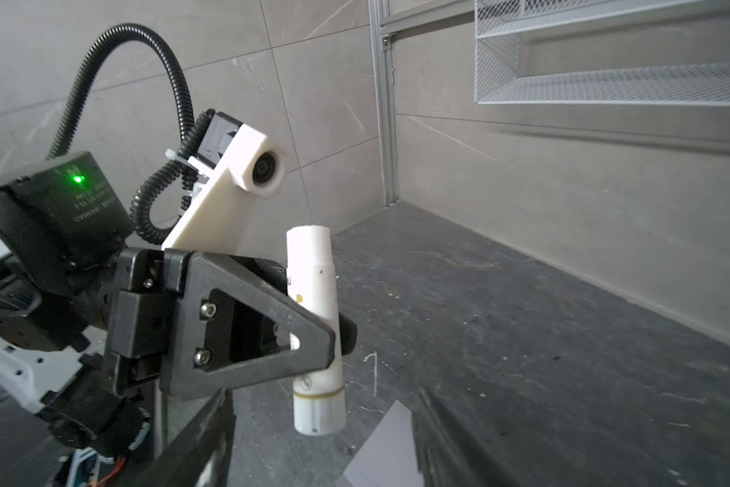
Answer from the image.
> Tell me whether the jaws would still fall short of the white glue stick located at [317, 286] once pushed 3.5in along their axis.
no
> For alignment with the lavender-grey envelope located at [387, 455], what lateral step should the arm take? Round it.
3in right
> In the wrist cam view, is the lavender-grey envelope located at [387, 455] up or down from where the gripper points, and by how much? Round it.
11in down
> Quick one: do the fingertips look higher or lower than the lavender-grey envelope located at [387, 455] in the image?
higher
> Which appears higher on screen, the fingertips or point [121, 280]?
point [121, 280]
